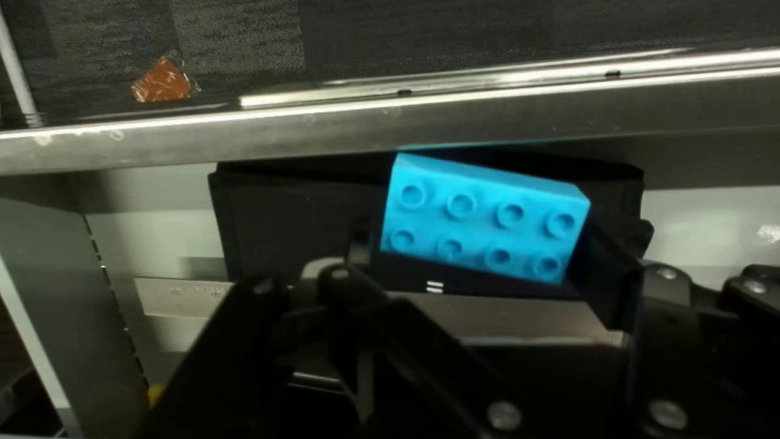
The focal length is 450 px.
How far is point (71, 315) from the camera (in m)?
0.280
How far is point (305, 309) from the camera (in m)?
0.113
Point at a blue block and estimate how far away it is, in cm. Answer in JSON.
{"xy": [480, 218], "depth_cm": 15.2}
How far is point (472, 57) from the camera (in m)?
1.077
